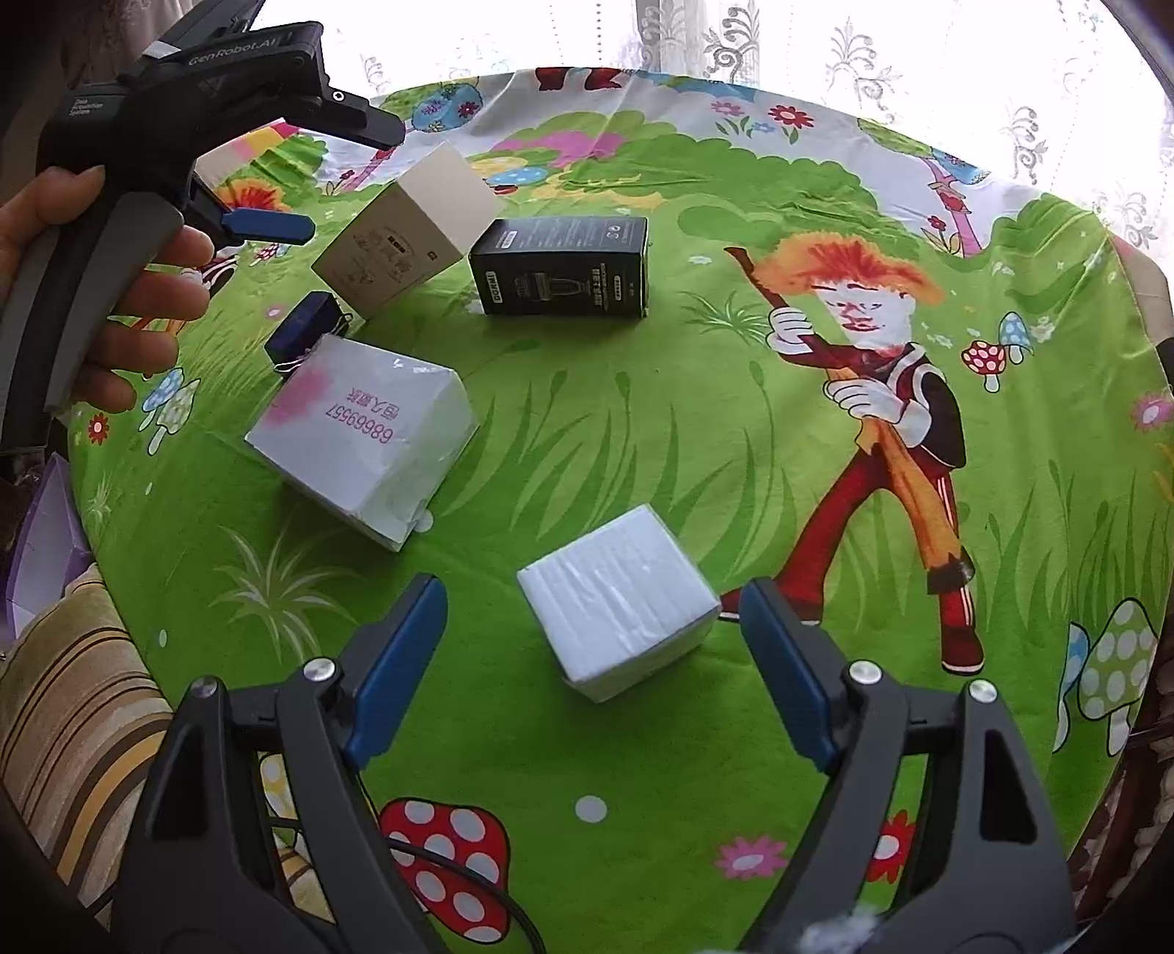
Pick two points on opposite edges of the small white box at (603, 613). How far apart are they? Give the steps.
Physical size ≈ 3.9 cm
Edges: (548, 643), (694, 565)
Size in pixels = √((694 - 548)² + (643 - 565)²) = 166 px
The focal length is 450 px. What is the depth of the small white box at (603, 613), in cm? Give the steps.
Distance from the camera = focal length · physical size / size in pixels = 450 · 3.9 / 166 = 10.6 cm
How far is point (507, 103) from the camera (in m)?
0.384
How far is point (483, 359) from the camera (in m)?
0.208
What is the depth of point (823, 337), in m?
0.202
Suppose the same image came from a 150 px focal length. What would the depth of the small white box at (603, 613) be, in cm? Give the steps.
Distance from the camera = focal length · physical size / size in pixels = 150 · 3.9 / 166 = 3.5 cm
